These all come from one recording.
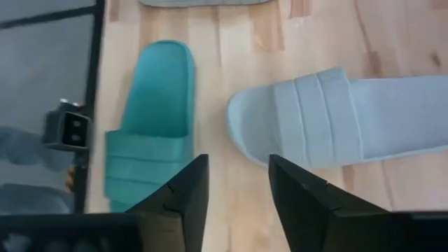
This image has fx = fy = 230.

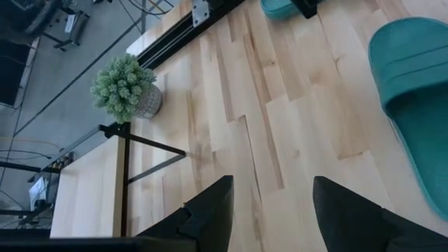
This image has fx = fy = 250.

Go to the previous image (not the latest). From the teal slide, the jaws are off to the right as seen in the photo.
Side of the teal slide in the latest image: right.
